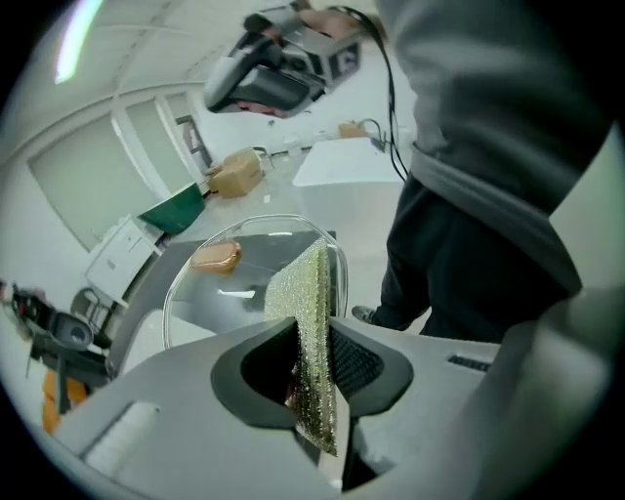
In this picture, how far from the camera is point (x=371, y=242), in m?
1.13
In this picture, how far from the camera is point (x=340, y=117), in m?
3.13
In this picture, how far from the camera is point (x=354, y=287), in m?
1.00
